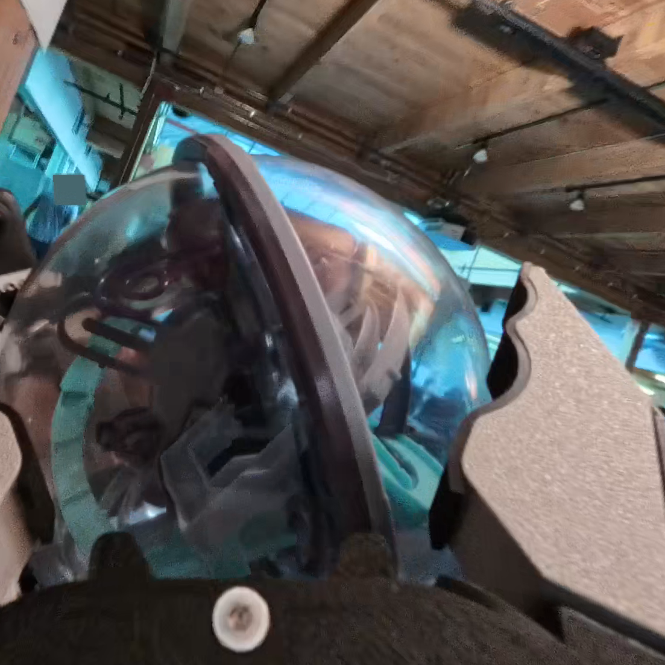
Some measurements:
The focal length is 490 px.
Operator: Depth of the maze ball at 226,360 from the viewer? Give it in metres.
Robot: about 0.113 metres
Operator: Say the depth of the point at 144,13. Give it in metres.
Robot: about 4.233 metres
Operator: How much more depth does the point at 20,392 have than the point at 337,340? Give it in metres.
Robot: about 0.023 metres
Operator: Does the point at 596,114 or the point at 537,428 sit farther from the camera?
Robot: the point at 596,114
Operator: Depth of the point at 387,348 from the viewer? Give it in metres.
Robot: about 0.126 metres
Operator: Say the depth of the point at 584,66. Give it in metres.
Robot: about 2.821 metres
